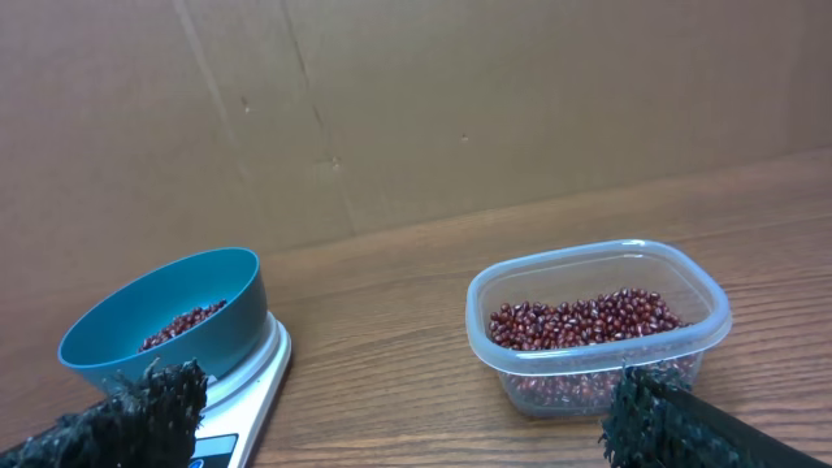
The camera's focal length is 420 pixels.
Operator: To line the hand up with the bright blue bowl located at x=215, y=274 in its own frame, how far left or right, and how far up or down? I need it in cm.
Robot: It's 21.1 cm left and 15.5 cm down.
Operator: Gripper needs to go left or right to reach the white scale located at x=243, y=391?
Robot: Left!
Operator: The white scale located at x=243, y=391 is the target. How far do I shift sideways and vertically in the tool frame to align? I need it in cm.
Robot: Move 14.4 cm left and 19.9 cm down.
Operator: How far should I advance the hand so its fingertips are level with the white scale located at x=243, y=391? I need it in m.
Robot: About 0.194 m along the axis.
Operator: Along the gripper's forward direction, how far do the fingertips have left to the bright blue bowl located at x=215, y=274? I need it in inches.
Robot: That'd be 12.3 in.
